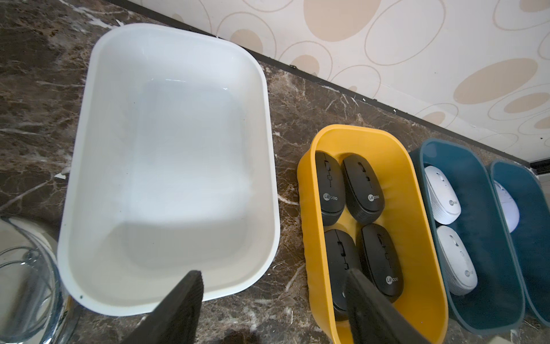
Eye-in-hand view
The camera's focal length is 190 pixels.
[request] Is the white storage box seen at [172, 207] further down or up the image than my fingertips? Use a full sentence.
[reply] The white storage box seen at [172, 207] is further up in the image.
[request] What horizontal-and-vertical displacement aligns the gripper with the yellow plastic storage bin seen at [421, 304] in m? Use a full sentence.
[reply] For a straight-on approach to the yellow plastic storage bin, shift the end effector 0.178 m right and 0.148 m down.
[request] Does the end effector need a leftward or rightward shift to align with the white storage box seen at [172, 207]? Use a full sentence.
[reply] With the gripper as reference, the white storage box sits to the left.
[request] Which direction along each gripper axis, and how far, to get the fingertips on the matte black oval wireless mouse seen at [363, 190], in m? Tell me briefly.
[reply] You'd move 0.130 m right, 0.057 m down and 0.171 m forward.
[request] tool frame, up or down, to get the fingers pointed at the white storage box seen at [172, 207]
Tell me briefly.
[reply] Go down.
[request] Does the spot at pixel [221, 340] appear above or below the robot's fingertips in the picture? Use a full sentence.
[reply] The spot at pixel [221, 340] appears below the robot's fingertips in the picture.
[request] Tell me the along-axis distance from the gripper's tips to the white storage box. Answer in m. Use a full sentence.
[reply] Projected onto the approach axis, the distance from the fingertips to the white storage box comes to 0.116 m.
